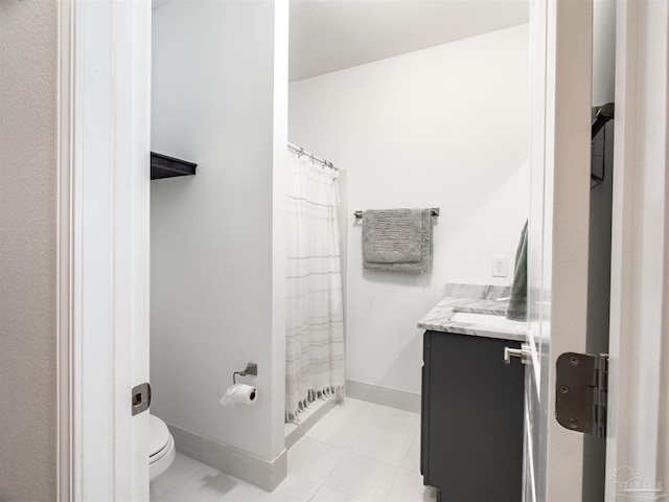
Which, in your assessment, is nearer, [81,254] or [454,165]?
[81,254]

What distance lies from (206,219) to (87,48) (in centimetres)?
123

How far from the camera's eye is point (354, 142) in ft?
8.22

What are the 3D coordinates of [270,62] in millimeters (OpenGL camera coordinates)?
(-293, 859, -1556)

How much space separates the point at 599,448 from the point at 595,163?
41 centimetres

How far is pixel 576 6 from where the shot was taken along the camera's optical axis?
1.28 feet

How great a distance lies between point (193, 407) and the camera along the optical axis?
5.98ft

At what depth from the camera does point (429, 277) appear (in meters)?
2.29

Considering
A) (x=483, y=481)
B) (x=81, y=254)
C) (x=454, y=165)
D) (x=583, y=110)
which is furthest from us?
(x=454, y=165)

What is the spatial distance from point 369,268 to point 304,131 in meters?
1.20

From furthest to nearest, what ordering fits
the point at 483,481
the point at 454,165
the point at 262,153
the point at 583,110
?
the point at 454,165 > the point at 262,153 > the point at 483,481 > the point at 583,110

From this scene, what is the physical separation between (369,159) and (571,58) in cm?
211

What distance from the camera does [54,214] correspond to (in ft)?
1.91

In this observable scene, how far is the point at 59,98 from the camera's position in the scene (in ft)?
1.87

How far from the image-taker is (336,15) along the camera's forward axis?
1.96m

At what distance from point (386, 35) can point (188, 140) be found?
1.38 m

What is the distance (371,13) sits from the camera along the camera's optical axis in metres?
1.95

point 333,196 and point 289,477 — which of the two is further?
point 333,196

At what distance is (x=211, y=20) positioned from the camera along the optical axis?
173 centimetres

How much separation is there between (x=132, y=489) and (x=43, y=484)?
0.15m

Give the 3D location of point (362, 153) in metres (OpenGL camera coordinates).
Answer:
(0.20, 0.71, -2.48)

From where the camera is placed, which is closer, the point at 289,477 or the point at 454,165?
the point at 289,477

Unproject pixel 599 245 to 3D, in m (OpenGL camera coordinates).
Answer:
(0.37, 0.01, -0.47)
